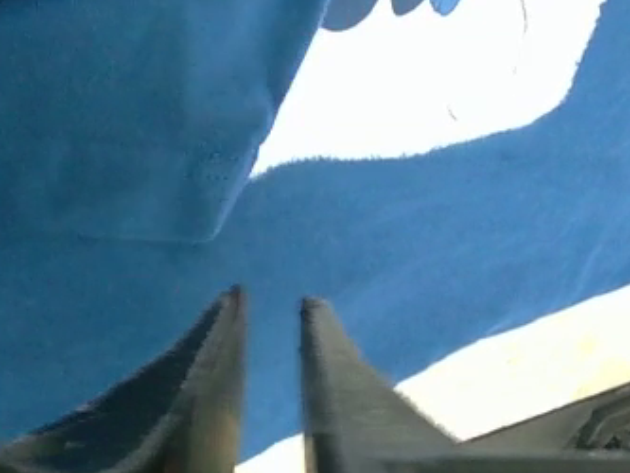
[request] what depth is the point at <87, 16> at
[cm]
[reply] approx. 15.3 centimeters
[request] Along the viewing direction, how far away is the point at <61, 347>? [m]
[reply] approx. 0.189 meters
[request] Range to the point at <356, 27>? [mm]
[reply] approx. 208 millimeters
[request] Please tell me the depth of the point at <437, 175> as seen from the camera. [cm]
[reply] approx. 26.7 centimeters
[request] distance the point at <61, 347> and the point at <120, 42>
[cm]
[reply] approx. 8.0 centimeters
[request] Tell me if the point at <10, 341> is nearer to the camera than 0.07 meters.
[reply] no
